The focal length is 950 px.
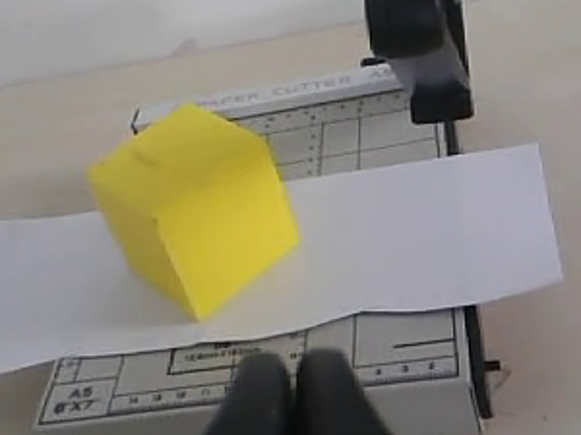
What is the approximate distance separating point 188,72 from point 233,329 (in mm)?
309

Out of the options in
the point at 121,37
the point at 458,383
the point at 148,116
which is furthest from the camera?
the point at 121,37

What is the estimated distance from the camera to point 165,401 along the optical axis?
388 mm

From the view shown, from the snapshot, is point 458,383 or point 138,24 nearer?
point 458,383

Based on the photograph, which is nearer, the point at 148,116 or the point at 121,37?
the point at 148,116

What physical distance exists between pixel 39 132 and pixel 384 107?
0.273 metres

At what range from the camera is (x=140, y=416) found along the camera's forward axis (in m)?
0.387

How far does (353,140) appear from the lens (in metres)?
0.491

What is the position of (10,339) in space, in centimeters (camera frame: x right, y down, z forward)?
(-12.8, 5.5, 44.5)

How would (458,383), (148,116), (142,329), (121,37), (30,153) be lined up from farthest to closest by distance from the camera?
1. (121,37)
2. (30,153)
3. (148,116)
4. (142,329)
5. (458,383)

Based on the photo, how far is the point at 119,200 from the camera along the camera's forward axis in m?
0.403

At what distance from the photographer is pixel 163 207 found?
38.5cm

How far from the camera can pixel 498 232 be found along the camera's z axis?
409mm

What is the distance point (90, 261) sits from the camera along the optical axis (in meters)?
0.472

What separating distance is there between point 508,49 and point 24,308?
1.072 feet

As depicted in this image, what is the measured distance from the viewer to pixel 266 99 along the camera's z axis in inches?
20.84

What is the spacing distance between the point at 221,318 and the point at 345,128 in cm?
13.8

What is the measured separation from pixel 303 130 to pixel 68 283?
0.476 ft

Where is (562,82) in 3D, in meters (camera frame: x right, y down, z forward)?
(0.157, -0.078, 0.547)

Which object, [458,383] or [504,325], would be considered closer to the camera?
[458,383]

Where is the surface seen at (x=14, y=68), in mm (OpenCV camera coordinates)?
(-211, -114, 727)

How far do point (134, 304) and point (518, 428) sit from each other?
0.571ft

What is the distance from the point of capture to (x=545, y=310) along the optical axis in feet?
1.387
